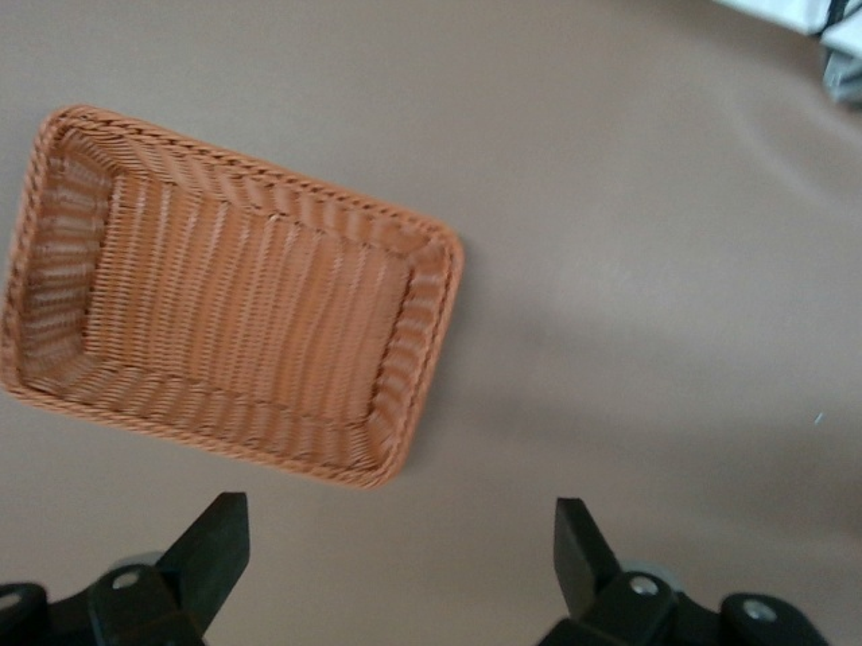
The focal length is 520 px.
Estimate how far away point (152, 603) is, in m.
0.10
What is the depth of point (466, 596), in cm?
56.4
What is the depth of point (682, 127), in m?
0.51
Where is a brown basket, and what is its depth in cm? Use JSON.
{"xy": [220, 302], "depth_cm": 48.1}
